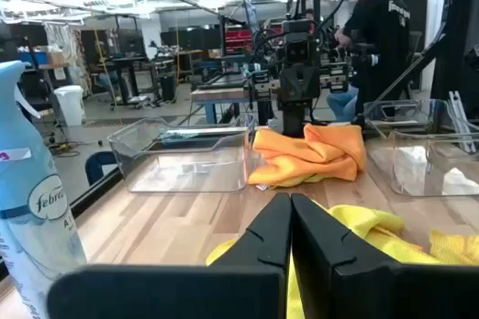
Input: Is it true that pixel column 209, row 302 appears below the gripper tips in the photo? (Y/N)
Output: Y.
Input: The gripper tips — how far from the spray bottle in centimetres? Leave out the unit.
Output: 24.7
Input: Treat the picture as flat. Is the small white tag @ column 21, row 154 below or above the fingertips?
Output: Above.
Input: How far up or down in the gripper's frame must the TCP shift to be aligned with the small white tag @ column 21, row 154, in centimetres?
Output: down: 2.4
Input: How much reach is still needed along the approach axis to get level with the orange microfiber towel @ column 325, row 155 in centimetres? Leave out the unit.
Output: 39.3
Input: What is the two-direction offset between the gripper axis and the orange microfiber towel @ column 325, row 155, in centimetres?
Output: right: 9.3; down: 12.0
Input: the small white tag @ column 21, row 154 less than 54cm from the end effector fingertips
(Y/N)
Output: Y.
